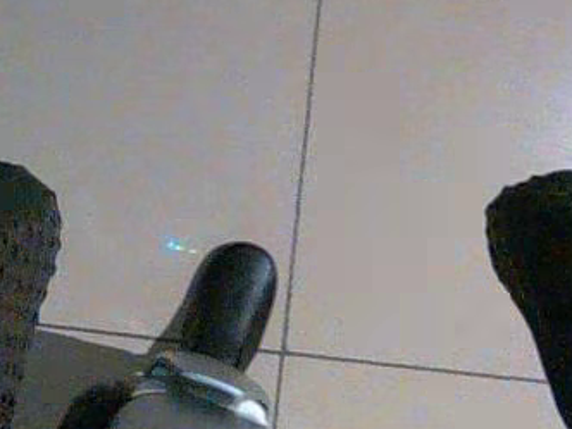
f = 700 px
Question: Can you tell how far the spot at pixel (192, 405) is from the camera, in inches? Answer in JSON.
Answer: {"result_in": 11.2}

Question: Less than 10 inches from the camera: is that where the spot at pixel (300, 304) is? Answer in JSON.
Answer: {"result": false}

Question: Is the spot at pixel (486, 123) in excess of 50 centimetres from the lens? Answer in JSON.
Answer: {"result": true}

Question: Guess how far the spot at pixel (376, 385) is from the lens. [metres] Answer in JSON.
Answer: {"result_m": 0.641}

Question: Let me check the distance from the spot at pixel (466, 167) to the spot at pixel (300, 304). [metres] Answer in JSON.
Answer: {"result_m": 0.194}

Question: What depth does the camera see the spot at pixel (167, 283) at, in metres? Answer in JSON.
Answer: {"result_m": 0.628}

